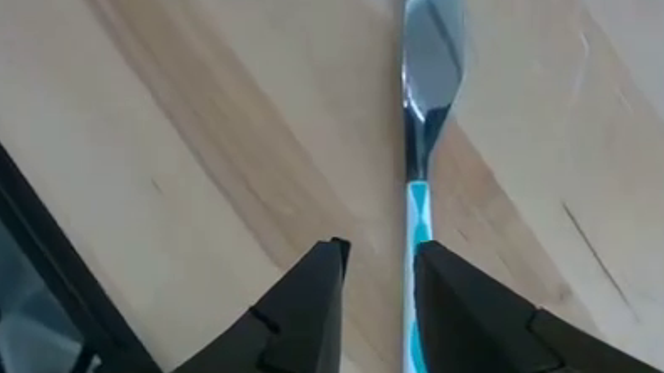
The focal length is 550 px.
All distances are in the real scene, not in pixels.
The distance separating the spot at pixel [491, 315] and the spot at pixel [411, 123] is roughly 9.4 centimetres.
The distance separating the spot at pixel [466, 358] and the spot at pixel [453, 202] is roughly 9.0 centimetres.
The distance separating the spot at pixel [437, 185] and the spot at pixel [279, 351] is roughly 10.9 centimetres.
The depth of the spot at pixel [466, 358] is 7.8 centimetres.
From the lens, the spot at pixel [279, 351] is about 6.3 centimetres away.
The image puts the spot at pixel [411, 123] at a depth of 16.1 centimetres.
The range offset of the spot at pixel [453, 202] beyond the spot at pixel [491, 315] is 9.0 centimetres.
